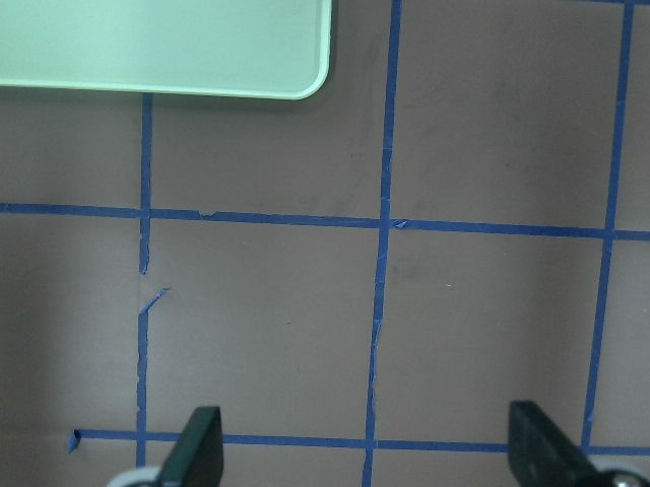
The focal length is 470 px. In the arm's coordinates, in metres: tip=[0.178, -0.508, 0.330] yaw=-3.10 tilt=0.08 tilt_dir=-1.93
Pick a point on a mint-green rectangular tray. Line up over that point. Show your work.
Mint-green rectangular tray: at (229, 48)
Going straight down, the gripper lands at: (331, 292)
Offset right in the image ≈ -0.096 m
Offset up in the image ≈ 0.244 m
Image right, in the arm's axes = (cos(yaw), sin(yaw)) = (cos(-3.10), sin(-3.10)) = (-0.999, -0.042)
Image up, in the arm's axes = (-sin(yaw), cos(yaw)) = (0.042, -0.999)
Move = offset right × image right + offset up × image up = -0.096 × (-0.999, -0.042) + 0.244 × (0.042, -0.999) = (0.106, -0.240) m
Goal = tip + move = (0.178, -0.508) + (0.106, -0.240) = (0.284, -0.748) m
Distance to move = √(0.106² + (-0.240)²) = 0.262 m
Already lined up (within 0.02 m)? 0.262 ≥ 0.02, so no
